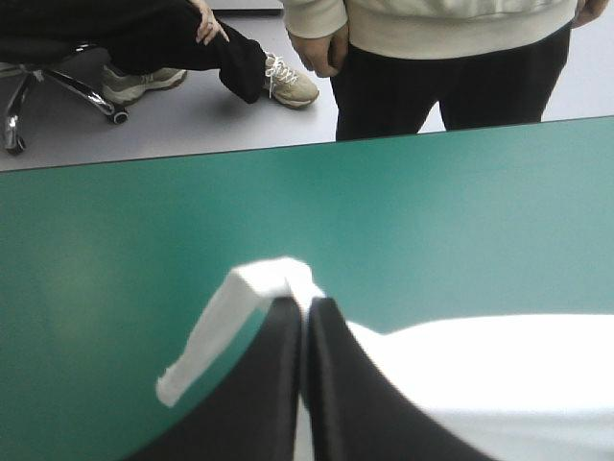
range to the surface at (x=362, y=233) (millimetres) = 419
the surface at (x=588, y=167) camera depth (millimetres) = 462
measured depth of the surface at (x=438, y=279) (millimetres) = 397
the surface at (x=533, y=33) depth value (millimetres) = 601
